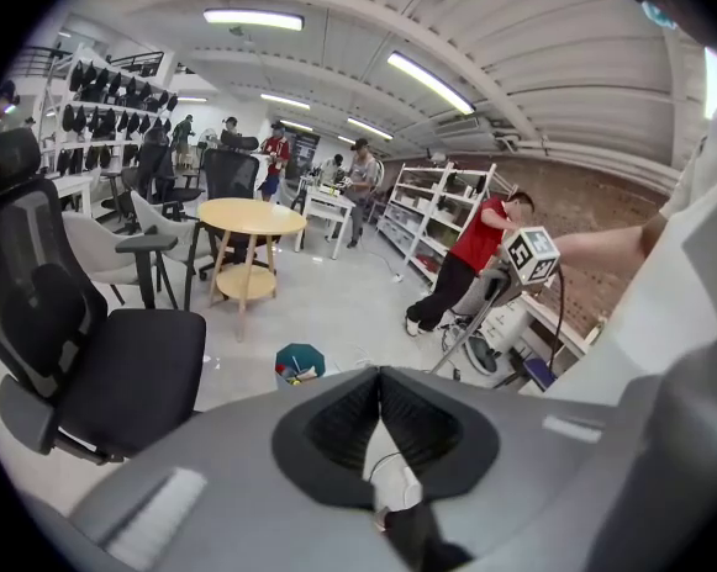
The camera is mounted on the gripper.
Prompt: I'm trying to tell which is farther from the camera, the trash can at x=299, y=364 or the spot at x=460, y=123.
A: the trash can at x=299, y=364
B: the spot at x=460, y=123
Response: B

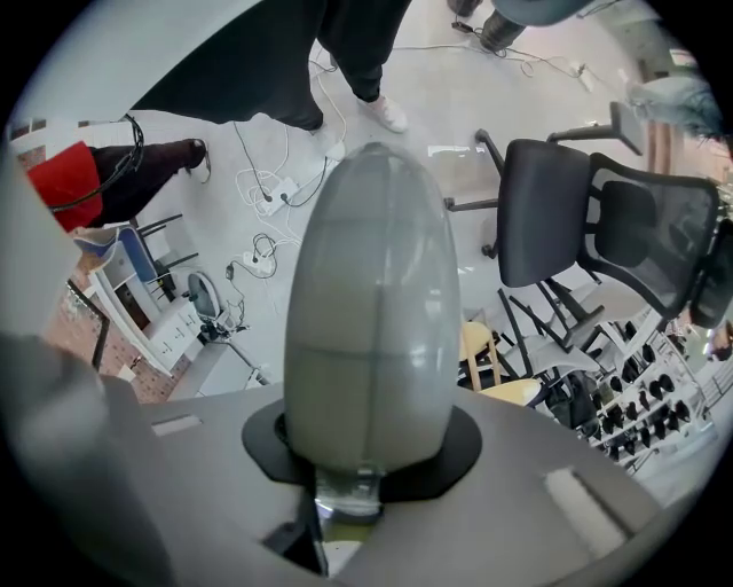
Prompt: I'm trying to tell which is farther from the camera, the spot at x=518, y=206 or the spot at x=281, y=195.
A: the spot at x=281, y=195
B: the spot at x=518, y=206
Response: A

